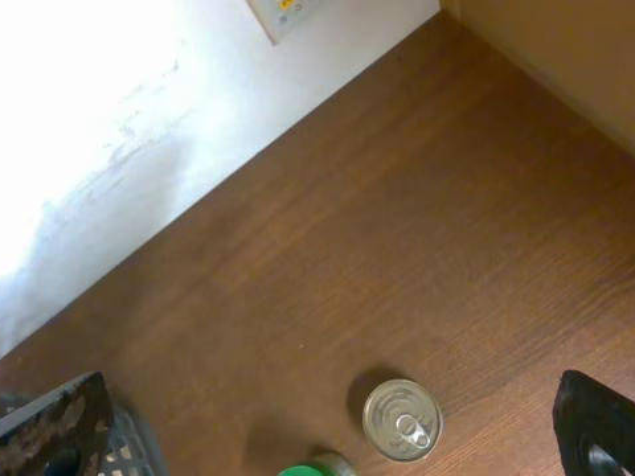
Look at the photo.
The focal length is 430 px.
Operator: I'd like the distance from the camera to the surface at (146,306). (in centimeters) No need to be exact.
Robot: ~59 cm
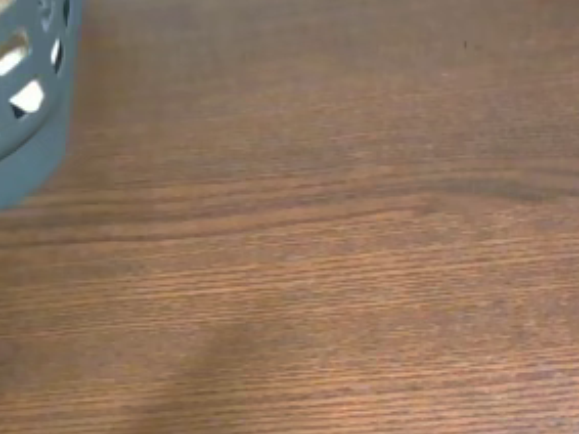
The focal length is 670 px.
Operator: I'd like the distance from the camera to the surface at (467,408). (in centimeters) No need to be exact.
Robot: ~22 cm
